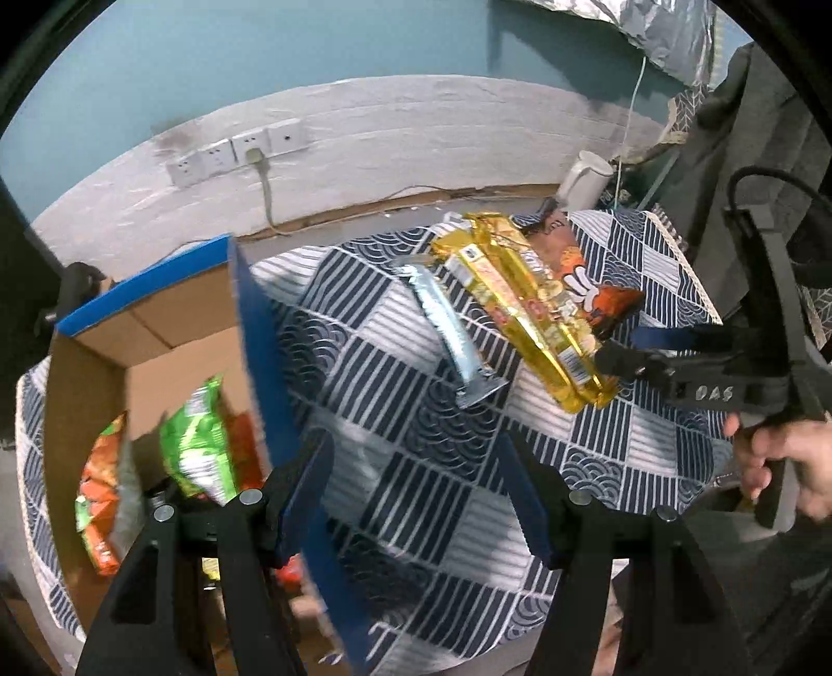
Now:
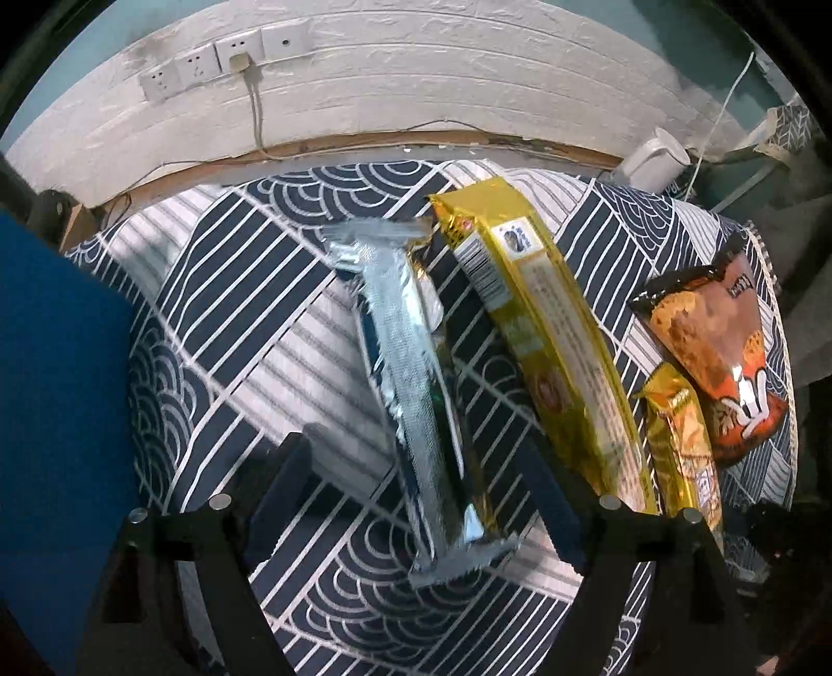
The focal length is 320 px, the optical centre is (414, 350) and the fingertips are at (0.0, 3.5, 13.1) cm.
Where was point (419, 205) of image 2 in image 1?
[425, 248]
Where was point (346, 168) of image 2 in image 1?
[385, 234]
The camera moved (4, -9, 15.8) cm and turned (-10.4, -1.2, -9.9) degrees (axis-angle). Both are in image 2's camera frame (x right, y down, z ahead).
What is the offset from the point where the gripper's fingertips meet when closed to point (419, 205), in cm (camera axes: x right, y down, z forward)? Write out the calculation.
Match in image 1: (425, 248)
Lens distortion: too large to triangulate
Depth by eye ≈ 14.4 cm
Right of the camera ≈ 0.3 cm
Down from the camera ≈ -7.0 cm
From the fingertips = (right, down, depth) - fingertips = (0.3, -7.0, 14.4) - (0.0, 3.5, 13.1) = (0.3, -10.5, 1.3) cm
Between the fingers? no
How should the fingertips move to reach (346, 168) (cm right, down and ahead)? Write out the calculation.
Match in image 1: (385, 234)
Lens distortion: too large to triangulate
Depth by eye ≈ 14.0 cm
Right of the camera ≈ -3.4 cm
Down from the camera ≈ -9.2 cm
From the fingertips = (right, down, depth) - fingertips = (-3.4, -9.2, 14.0) - (0.0, 3.5, 13.1) = (-3.4, -12.7, 0.9) cm
Between the fingers? no
